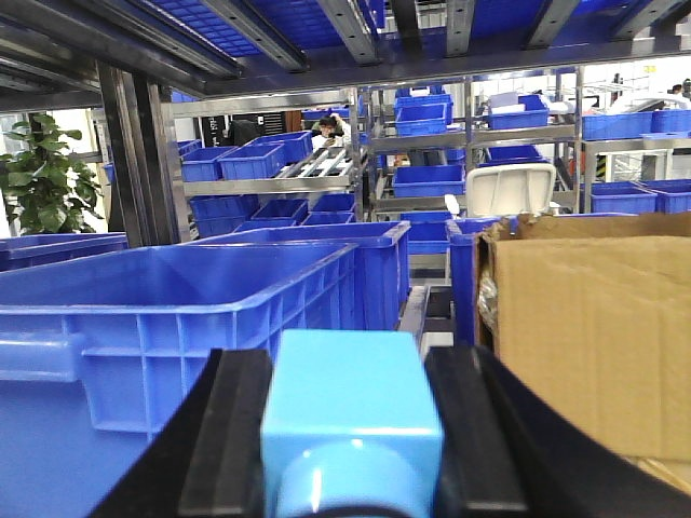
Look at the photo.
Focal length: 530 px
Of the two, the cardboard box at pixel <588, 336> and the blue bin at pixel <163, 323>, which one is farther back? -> the cardboard box
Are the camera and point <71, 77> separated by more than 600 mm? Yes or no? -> yes
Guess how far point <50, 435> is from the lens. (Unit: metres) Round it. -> 0.36 m
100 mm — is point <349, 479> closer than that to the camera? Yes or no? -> yes
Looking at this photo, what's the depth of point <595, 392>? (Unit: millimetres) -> 391 mm
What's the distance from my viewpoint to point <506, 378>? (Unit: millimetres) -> 99 mm
